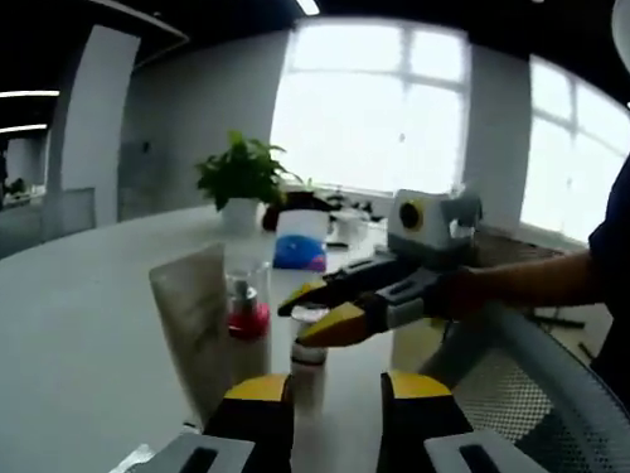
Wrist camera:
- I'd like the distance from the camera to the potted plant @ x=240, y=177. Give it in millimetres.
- 900 millimetres
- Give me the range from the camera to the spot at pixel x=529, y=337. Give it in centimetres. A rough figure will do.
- 15 centimetres
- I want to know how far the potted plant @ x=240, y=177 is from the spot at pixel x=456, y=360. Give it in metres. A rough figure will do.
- 0.86 metres
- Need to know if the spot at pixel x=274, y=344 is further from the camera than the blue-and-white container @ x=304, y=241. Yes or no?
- No
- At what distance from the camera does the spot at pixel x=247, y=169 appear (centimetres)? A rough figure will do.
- 91 centimetres
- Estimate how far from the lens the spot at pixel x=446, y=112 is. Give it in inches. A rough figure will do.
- 76 inches
